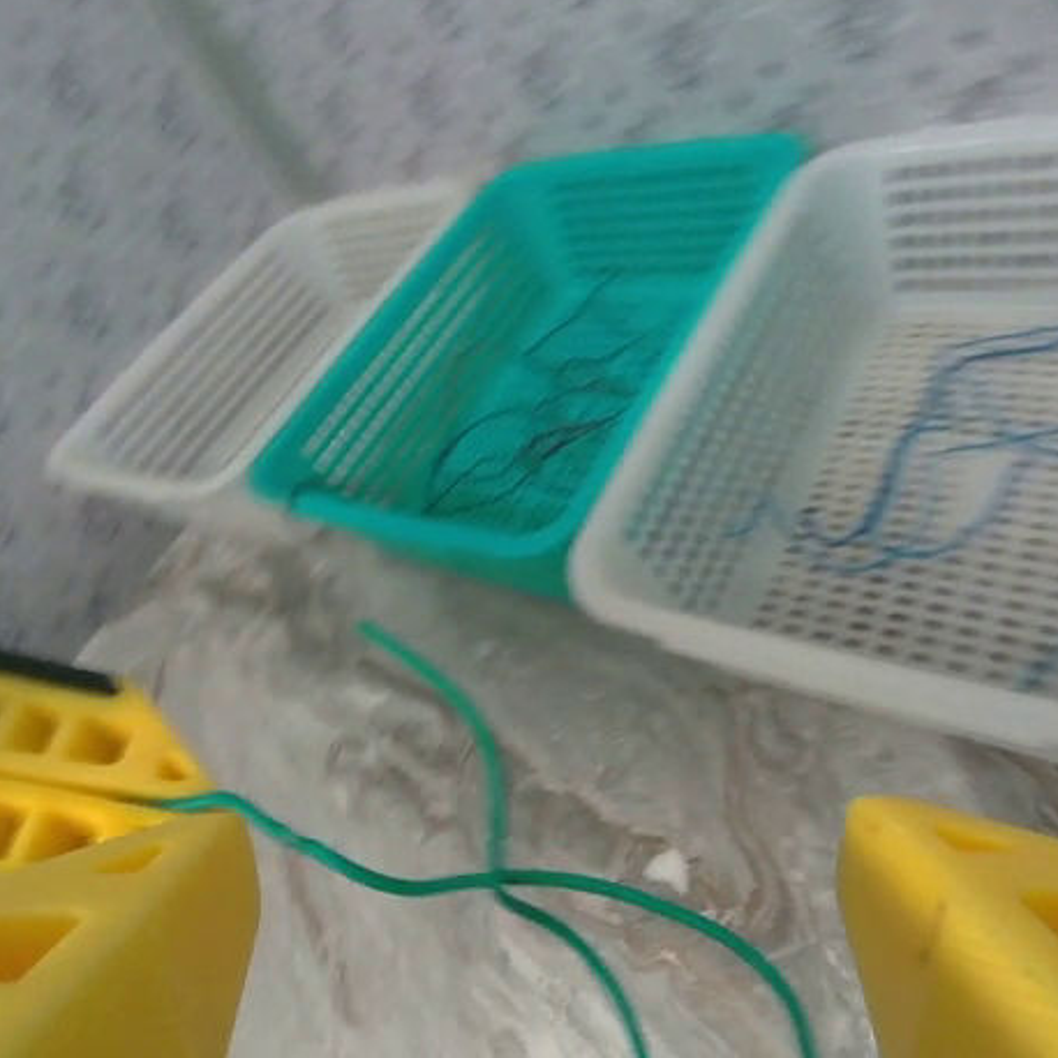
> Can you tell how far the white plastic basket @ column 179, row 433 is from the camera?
78.8 centimetres
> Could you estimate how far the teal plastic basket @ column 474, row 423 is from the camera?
68.1 centimetres
